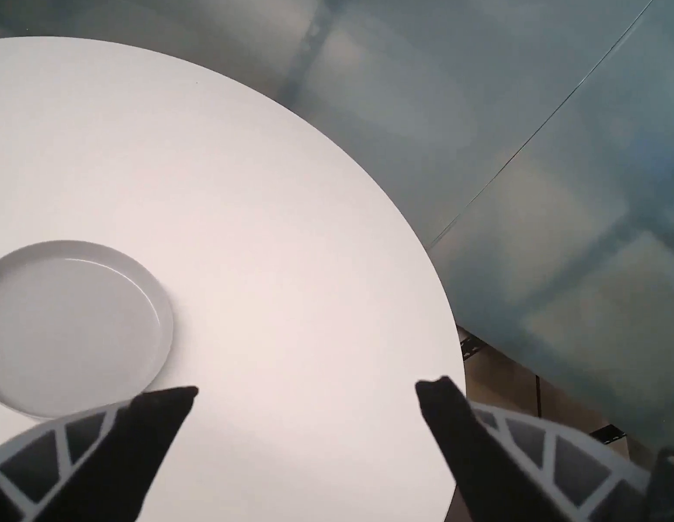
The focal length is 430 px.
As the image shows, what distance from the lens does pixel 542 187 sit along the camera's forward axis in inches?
33.55

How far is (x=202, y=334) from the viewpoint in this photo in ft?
1.395

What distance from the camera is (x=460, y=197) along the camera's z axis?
0.919 metres

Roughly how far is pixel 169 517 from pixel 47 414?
132 mm

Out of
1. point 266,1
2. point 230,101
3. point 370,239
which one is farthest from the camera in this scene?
point 266,1

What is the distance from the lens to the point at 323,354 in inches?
19.01

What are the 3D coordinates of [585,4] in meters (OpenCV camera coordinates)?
(0.411, -0.421, 0.644)

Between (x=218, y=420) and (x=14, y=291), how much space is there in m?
0.228

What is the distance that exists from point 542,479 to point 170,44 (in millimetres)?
1057

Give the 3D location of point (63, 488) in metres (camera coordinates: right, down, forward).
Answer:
(-0.047, 0.039, 0.063)

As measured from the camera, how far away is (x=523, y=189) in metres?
0.868

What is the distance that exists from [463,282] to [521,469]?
101.0cm

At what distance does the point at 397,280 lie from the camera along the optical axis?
63.5 cm

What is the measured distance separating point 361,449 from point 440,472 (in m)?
0.103

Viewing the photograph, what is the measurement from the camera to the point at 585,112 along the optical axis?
0.745 m

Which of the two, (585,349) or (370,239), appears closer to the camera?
(370,239)

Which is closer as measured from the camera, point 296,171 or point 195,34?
point 296,171

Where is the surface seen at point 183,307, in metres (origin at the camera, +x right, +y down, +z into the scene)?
(-0.162, 0.048, 0.434)

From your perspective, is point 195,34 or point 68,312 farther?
point 195,34

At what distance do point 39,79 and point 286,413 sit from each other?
576 mm

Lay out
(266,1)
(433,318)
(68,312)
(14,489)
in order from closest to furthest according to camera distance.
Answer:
(14,489)
(68,312)
(433,318)
(266,1)

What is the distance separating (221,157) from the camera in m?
0.619

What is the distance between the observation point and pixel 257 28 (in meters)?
0.830
